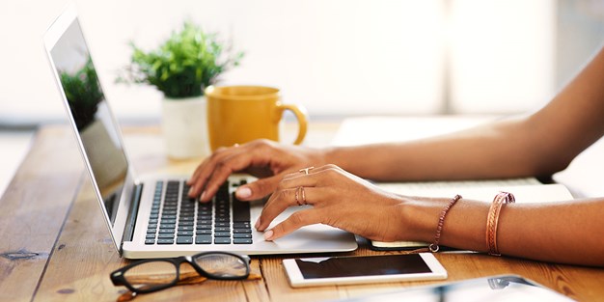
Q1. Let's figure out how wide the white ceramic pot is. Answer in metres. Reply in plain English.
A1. The physical width of the white ceramic pot comes out to 0.06 metres.

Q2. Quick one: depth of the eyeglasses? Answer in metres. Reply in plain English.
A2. The eyeglasses is at a depth of 1.16 metres.

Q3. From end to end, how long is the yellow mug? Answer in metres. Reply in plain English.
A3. Physically, the yellow mug is about 0.12 metres in length.

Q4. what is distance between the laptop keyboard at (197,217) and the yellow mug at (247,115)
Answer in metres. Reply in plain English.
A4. Taking depth into account, the laptop keyboard at (197,217) and the yellow mug at (247,115) are 0.25 metres apart.

